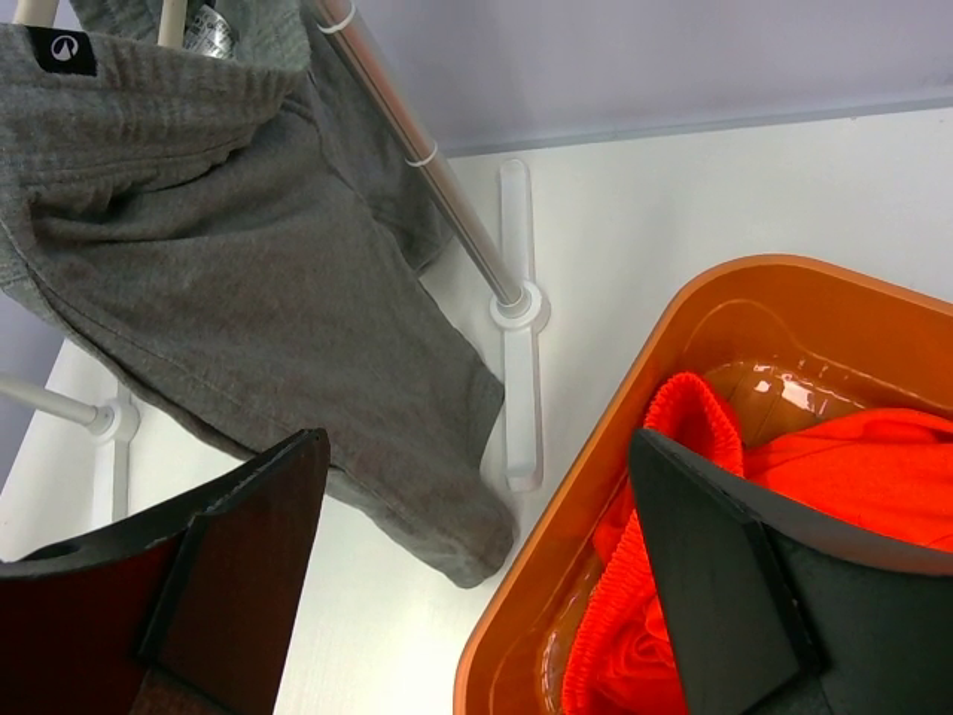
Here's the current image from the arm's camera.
Operator: what's the side-to-side gap from the fingers to the orange plastic tub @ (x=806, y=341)
Robot: It's 9.8 inches right.
Operator: Please estimate how far the orange plastic tub lies ahead of the gripper tips along its pointing axis.
Robot: Around 8.5 inches to go.
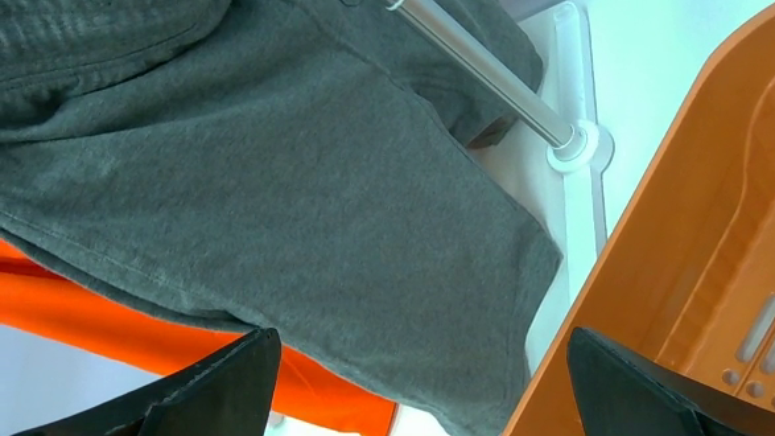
Operator: what's the side-to-side gap from the fingers to the orange plastic tub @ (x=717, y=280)
Robot: It's 8.0 inches right.
Operator: Please estimate how far the orange plastic tub lies ahead of the gripper tips along its pointing axis.
Robot: Around 5.6 inches to go.
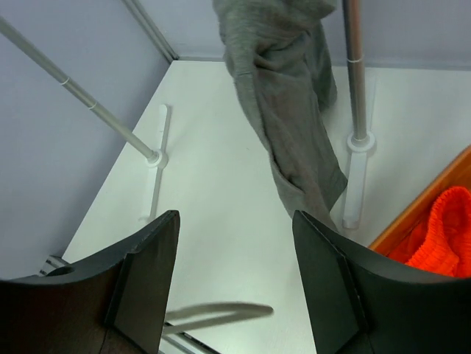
Operator: what's the side-to-side gap from the fingers to the orange plastic tub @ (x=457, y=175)
Robot: It's 12.5 inches right.
Operator: Please estimate how far the orange plastic tub lies ahead of the gripper tips along its pointing axis.
Robot: Around 7.3 inches to go.
